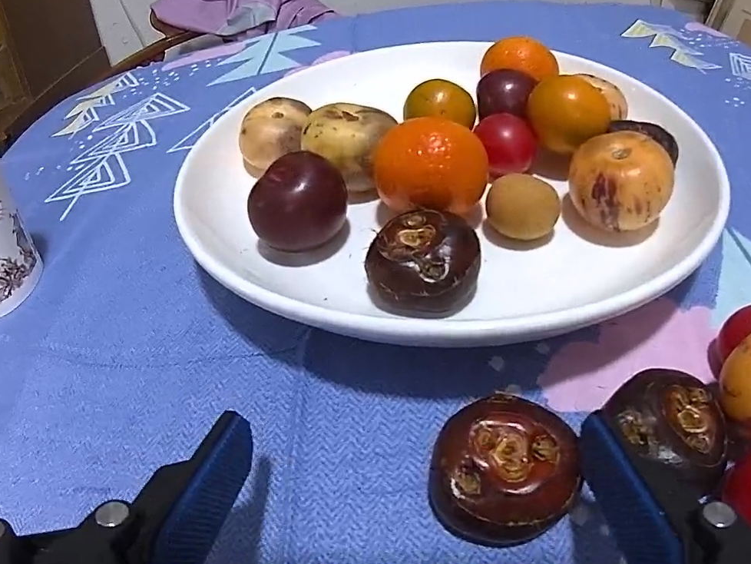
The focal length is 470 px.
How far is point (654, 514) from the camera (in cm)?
7.3
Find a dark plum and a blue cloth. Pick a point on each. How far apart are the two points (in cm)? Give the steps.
Dark plum: pixel (298, 201), depth ≈ 16.6 cm
Blue cloth: pixel (75, 419), depth ≈ 14.6 cm
Gap in the image plane ≈ 12.3 cm
Depth gap = 16.6 - 14.6 = 2.0 cm
Total distance = √(gap in the image plane² + depth gap²) = √(12.3² + 2.0²) = 12.5 cm
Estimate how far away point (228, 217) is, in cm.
19.8
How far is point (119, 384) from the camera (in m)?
0.158
